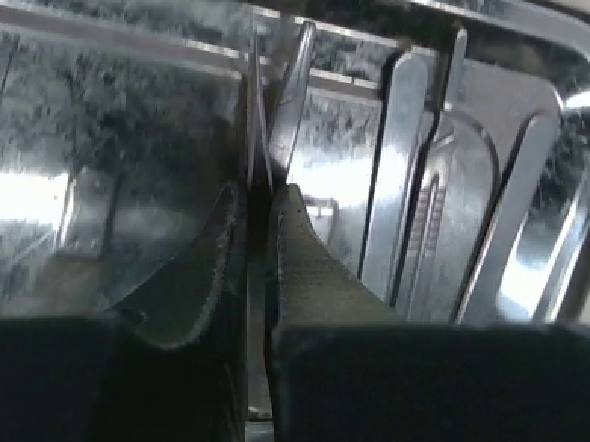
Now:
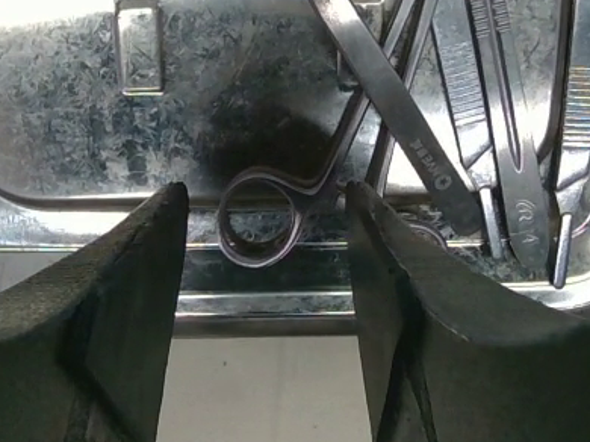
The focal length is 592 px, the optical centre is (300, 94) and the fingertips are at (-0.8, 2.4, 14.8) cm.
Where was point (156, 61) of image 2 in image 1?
[103, 230]
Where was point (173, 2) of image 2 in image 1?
[135, 176]
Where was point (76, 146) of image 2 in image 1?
out of view
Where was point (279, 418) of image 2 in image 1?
out of view
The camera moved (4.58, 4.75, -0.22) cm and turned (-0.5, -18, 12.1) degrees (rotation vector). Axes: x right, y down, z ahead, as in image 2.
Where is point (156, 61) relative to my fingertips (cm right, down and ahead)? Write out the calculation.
In image 1: (103, 230)
Lens distortion: small
Corrected for the turn = (103, 230) rotated by (0.5, 18, -12.1) degrees = (325, 236)
Parallax in y = 236 - 61 = 175 px
Pixels from centre = 236 - 94 = 142 px
Depth = (focal length * move down - pixels from centre * move ahead) / parallax = (592 * 4.75 - 142 * (-0.22)) / 175 = (2812 - (-31.24)) / 175 = 2843.24 / 175 = 16.2 cm
Right of the camera = (x - centre x) * depth / focal length = (156 - 300) * 16.2 / 592 = -3.9 cm
Down from the camera = (y - centre y) * depth / focal length = (61 - 94) * 16.2 / 592 = -0.9 cm
Offset = (right, down, depth) - fingertips = (-3.9, -0.9, 16.2) - (-0.8, 2.4, 14.8) = (-3.1, -3.3, 1.4) cm
Between the fingers? no
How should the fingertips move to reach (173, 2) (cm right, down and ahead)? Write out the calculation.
In image 1: (135, 176)
Lens distortion: small
Corrected for the turn = (135, 176) rotated by (0.5, 18, -12.1) degrees = (343, 181)
Parallax in y = 181 - 2 = 179 px
Pixels from centre = 181 - 94 = 87 px
Depth = (focal length * move down - pixels from centre * move ahead) / parallax = (592 * 4.75 - 87 * (-0.22)) / 179 = (2812 - (-19.14)) / 179 = 2831.14 / 179 = 15.8 cm
Right of the camera = (x - centre x) * depth / focal length = (173 - 300) * 15.8 / 592 = -3.4 cm
Down from the camera = (y - centre y) * depth / focal length = (2 - 94) * 15.8 / 592 = -2.5 cm
Offset = (right, down, depth) - fingertips = (-3.4, -2.5, 15.8) - (-0.8, 2.4, 14.8) = (-2.6, -4.9, 1.0) cm
Between the fingers? no
